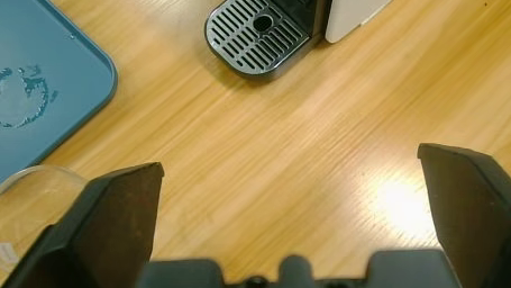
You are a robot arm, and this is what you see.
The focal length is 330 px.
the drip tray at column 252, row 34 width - 8.1 cm
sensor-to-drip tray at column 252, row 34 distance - 31.1 cm
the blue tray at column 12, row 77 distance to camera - 31.7 cm
